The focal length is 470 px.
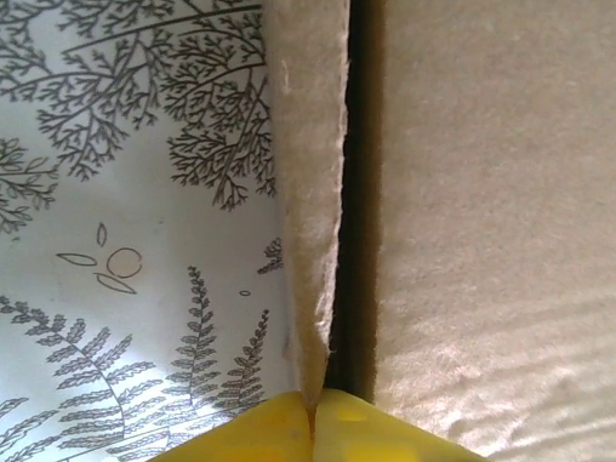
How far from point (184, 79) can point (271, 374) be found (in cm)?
8.9

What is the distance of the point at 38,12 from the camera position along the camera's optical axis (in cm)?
7.7

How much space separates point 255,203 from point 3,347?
0.061 meters

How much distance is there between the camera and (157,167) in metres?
0.098

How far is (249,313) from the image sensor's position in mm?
128

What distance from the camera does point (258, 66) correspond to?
10.3cm

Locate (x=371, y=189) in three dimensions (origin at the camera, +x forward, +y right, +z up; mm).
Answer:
(119, 16, 10)

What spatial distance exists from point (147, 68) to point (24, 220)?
36 millimetres

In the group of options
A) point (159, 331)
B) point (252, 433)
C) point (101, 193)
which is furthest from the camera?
point (159, 331)

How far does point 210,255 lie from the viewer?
0.373 ft

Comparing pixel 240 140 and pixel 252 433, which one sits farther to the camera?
pixel 240 140

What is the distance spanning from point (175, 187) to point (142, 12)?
0.034m

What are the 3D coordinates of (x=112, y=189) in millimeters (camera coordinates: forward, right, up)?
(94, -39, 8)

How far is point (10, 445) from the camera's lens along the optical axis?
102 mm

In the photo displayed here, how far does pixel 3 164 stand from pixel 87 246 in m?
0.022

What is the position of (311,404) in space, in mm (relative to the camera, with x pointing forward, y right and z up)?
(83, 1, -31)

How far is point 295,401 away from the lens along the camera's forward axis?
8.5 centimetres

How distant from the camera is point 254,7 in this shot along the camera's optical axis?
0.318ft

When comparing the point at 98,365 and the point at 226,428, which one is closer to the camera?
the point at 226,428

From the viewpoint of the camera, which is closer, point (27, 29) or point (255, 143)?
point (27, 29)

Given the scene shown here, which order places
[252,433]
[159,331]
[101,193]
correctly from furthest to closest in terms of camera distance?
[159,331] → [101,193] → [252,433]

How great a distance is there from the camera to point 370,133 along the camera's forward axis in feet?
0.369

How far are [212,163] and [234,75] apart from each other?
0.063 ft
